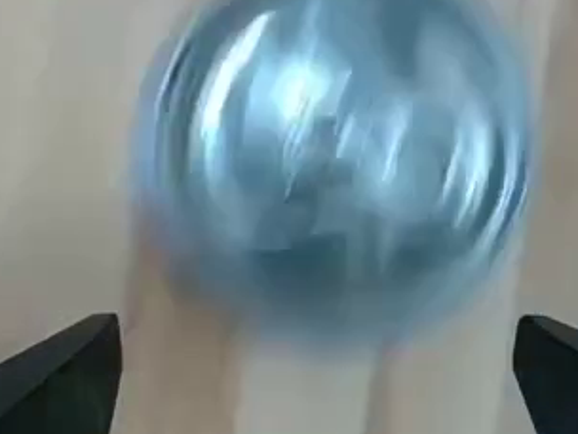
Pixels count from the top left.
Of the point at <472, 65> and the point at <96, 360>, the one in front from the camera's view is the point at <96, 360>.
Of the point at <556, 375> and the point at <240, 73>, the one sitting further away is the point at <240, 73>.
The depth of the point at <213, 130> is 8.0 inches.
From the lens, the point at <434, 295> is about 8.4 inches away.
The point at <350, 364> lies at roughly 8.3 inches from the camera.
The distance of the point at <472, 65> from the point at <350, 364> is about 4.3 inches.
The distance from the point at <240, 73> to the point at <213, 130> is 0.8 inches.
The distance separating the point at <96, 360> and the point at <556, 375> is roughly 2.8 inches.
